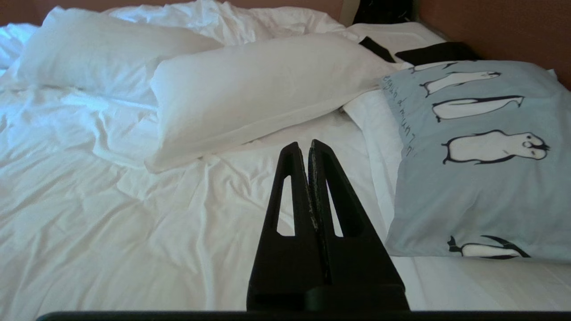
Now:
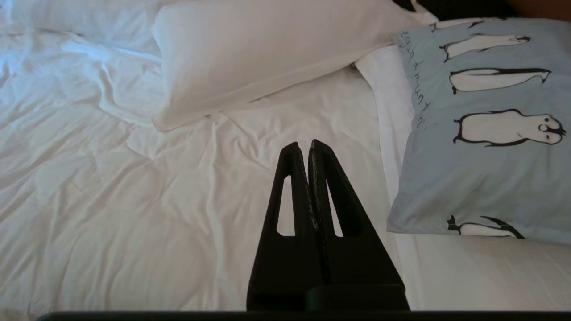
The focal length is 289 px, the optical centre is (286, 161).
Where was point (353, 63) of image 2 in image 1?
[341, 107]
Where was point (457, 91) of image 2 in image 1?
[440, 119]
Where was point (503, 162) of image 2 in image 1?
[495, 179]
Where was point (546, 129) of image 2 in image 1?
[530, 145]
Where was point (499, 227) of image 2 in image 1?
[502, 246]
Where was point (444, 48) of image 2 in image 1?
[424, 86]
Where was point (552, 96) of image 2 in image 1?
[529, 117]
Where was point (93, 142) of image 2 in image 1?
[83, 185]
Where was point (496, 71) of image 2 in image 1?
[474, 100]
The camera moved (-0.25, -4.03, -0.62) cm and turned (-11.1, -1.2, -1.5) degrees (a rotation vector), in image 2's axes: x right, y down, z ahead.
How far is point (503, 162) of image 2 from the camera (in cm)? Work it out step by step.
Same point in image 1: (495, 179)
Lens distortion: small
Corrected for the turn = (495, 179) rotated by (11.1, 1.2, 1.5) degrees = (506, 128)
Shift in y = 128 − 162 = -34 px
Pixels from centre = 128 − 161 = -33 px
Depth = (focal length × move down − pixels from centre × move ahead) ÷ shift = (289 × (-4.03) − (-33) × (-0.62)) ÷ (-34) = (-1164.67 − 20.46) ÷ (-34) = -1185.13 ÷ (-34) = 34.9 cm
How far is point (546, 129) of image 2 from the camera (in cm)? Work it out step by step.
Same point in image 1: (530, 145)
Lens distortion: small
Corrected for the turn = (530, 145) rotated by (11.1, 1.2, 1.5) degrees = (549, 94)
Shift in y = 94 − 129 = -35 px
Pixels from centre = 94 − 161 = -67 px
Depth = (focal length × move down − pixels from centre × move ahead) ÷ shift = (289 × (-4.03) − (-67) × (-0.62)) ÷ (-35) = (-1164.67 − 41.54) ÷ (-35) = -1206.21 ÷ (-35) = 34.5 cm
